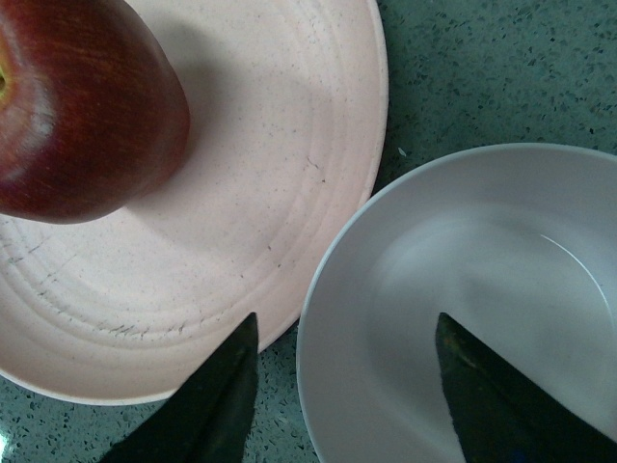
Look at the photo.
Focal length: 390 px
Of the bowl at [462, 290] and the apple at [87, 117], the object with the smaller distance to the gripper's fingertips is the bowl.
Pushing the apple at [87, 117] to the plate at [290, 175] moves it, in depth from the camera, farther
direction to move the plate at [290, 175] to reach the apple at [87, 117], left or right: left
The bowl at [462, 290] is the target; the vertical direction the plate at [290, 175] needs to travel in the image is down.
